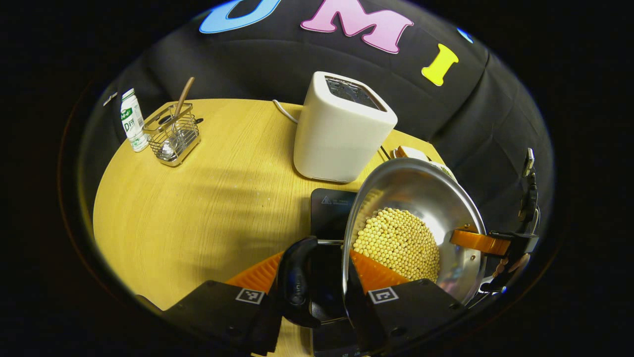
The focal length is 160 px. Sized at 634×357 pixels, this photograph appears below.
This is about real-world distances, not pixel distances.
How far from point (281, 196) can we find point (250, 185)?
5.7 cm

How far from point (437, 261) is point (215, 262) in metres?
0.337

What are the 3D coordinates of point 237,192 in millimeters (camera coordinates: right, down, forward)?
(-132, 19, 238)

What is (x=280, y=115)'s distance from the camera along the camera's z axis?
1.328 ft

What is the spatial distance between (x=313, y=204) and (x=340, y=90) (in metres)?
0.224

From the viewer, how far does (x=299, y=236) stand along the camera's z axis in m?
0.222

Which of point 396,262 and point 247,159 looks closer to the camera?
point 396,262

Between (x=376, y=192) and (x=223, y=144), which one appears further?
(x=223, y=144)

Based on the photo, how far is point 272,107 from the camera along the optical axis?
425 mm

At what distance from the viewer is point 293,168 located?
30.0 cm

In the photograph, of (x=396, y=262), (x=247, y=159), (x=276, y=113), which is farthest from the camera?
(x=276, y=113)

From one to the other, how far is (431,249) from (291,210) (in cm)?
24.2

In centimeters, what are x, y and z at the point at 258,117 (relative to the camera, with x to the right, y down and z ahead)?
(-15.8, -19.9, 37.7)

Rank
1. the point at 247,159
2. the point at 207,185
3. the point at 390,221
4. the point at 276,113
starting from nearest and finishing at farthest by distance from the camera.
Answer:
the point at 390,221, the point at 207,185, the point at 247,159, the point at 276,113

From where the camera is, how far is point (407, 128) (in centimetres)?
66.4

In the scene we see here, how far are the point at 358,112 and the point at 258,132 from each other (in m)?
0.257

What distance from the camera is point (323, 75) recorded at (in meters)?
0.247

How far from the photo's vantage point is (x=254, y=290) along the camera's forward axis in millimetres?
64

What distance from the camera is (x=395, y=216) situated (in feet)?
0.660

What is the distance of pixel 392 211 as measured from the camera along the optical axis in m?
0.203

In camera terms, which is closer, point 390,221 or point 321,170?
point 390,221

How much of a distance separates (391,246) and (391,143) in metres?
0.374

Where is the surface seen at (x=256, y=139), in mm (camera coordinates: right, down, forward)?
(-134, -110, 324)
